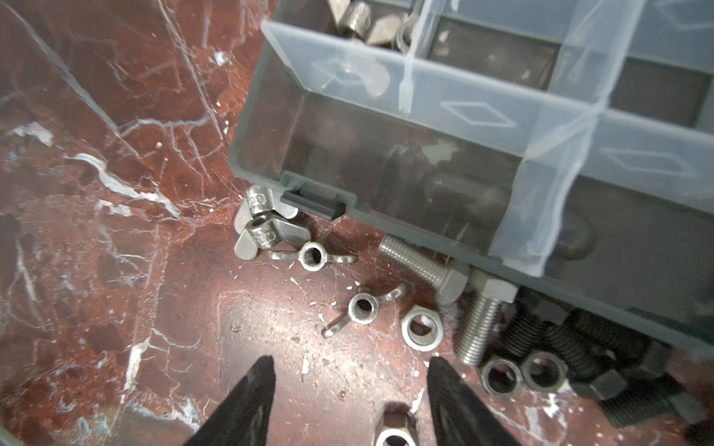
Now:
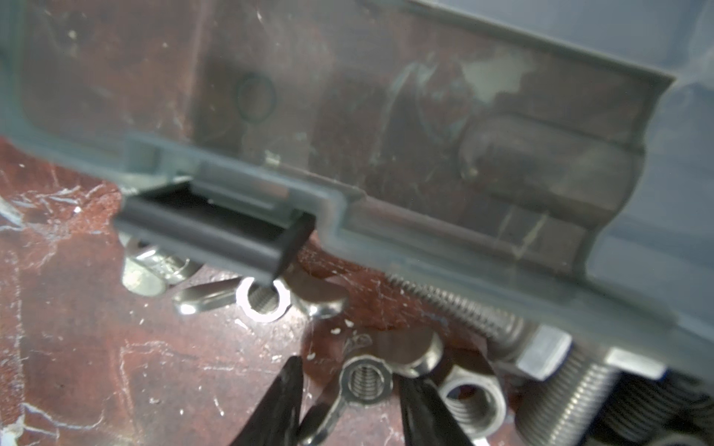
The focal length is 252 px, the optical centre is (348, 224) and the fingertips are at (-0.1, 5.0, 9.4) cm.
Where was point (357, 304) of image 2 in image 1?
[362, 272]
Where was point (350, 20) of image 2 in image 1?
[366, 123]
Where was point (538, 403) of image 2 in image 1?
[463, 330]
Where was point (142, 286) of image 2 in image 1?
[244, 252]
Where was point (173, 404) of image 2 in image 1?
[245, 332]
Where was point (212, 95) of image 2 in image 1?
[294, 154]
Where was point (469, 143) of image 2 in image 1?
[427, 185]
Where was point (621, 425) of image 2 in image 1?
[511, 345]
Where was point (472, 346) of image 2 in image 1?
[429, 301]
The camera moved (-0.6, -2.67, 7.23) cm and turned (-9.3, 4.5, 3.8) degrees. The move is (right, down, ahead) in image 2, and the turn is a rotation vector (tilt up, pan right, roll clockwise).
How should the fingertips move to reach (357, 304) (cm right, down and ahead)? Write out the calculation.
In image 1: (362, 272)
Lens distortion: small
Without the rotation = (362, 272) rotated by (9.3, -4.5, -3.8) degrees = (344, 230)
Disparity in y = 230 - 304 = -74 px
Pixels from centre = 230 - 224 = 6 px
Depth = (focal length * move down - pixels from centre * move ahead) / disparity = (252 * (-2.67) - 6 * 7.23) / (-74) = (-672.84 - 43.38) / (-74) = -716.22 / (-74) = 9.7 cm
Right of the camera ≈ 0.4 cm
Down from the camera ≈ 2.9 cm
From the fingertips = (right, down, depth) - fingertips = (0.4, 2.9, 9.7) - (-0.1, 5.0, 9.4) = (0.5, -2.1, 0.3) cm
If I closed now, would that point be between the fingertips? no
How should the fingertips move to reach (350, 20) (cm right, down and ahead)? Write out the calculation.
In image 1: (366, 123)
Lens distortion: small
Without the rotation = (366, 123) rotated by (9.3, -4.5, -3.8) degrees = (338, 72)
Disparity in y = 72 - 20 = 52 px
Pixels from centre = 72 - 224 = -152 px
Depth = (focal length * move down - pixels from centre * move ahead) / disparity = (252 * (-2.67) - (-152) * 7.23) / 52 = (-672.84 - (-1098.96)) / 52 = 426.12 / 52 = 8.2 cm
Right of the camera ≈ 0.1 cm
Down from the camera ≈ -6.3 cm
From the fingertips = (right, down, depth) - fingertips = (0.1, -6.3, 8.2) - (-0.1, 5.0, 9.4) = (0.2, -11.3, -1.2) cm
If I closed now, would that point be between the fingertips? no
